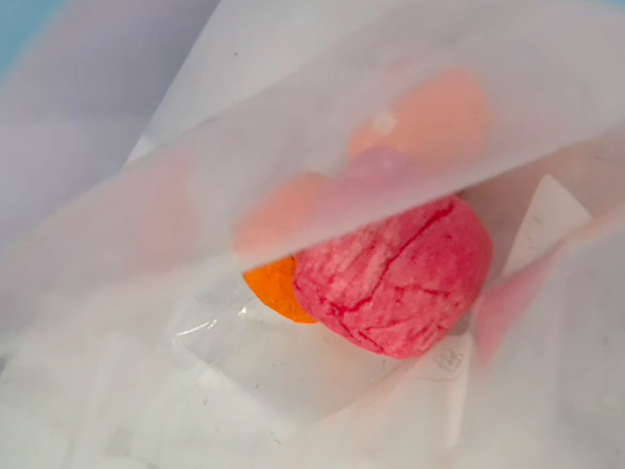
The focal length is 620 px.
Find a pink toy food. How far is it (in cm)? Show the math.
Position in the image: (390, 283)
Opposite edges: (317, 319), (493, 252)
Size in the image = sqrt((493 - 317)**2 + (319 - 252)**2) = 188 px
Actual size ~ 6.6 cm
Distance = focal length * actual size / size in the image = 620 * 6.6 / 188 = 21.8 cm
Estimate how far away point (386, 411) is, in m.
0.26
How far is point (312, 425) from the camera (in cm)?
28.0
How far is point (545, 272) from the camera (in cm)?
22.9
